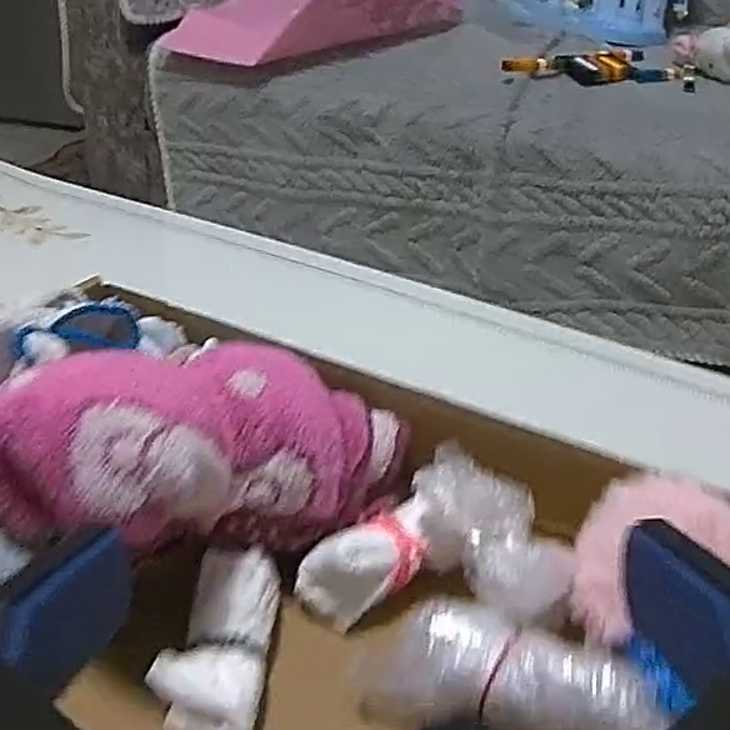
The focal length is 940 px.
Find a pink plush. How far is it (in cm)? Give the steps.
Position in the image: (239, 446)
Endpoints: (184, 363), (184, 534)
Apparent size = 534 - 363 = 171 px
Actual size ≈ 5.2 cm
Distance from the camera = focal length · actual size / apparent size = 940 · 5.2 / 171 = 28.6 cm
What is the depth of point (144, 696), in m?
0.275
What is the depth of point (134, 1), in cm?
131.0
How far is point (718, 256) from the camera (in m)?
1.025
